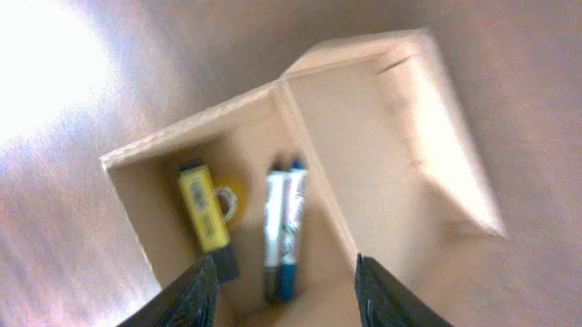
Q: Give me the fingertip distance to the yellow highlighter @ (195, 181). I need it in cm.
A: approx. 19.4 centimeters
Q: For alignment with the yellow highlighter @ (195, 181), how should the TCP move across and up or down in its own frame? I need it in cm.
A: 8.6 centimeters left; 5.6 centimeters down
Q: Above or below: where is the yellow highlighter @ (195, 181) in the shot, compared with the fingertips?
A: above
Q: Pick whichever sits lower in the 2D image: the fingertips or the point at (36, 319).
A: the point at (36, 319)
